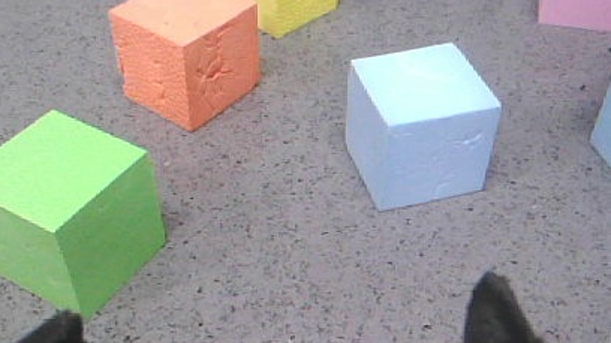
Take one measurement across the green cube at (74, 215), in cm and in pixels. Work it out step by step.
True span ≈ 8.5 cm
Opposite edges: (15, 136), (125, 284)
Apparent span = √((125 − 15)² + (284 − 136)²) = 184 px
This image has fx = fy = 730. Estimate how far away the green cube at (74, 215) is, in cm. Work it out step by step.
Distance = focal length × true span / apparent span = 730 × 8.5 / 184 = 33.7 cm
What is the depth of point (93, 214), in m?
0.315
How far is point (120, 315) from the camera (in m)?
0.343
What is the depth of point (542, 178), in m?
0.406
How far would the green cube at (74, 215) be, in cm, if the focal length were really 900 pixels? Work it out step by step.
Distance = focal length × true span / apparent span = 900 × 8.5 / 184 = 41.6 cm
